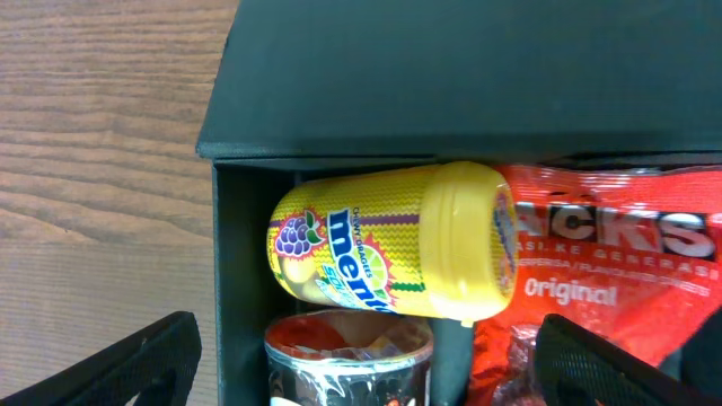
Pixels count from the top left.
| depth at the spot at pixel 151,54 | 215 mm. |
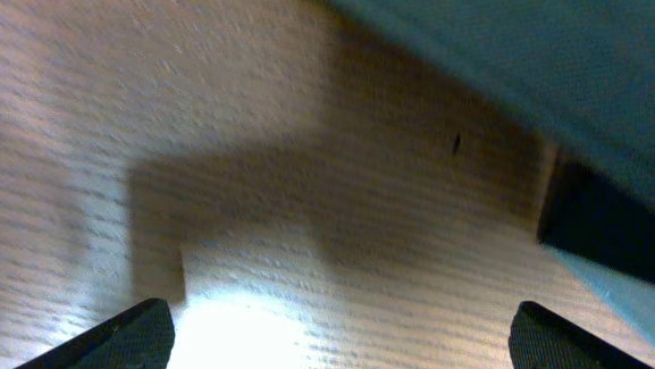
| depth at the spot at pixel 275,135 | 105 mm. |
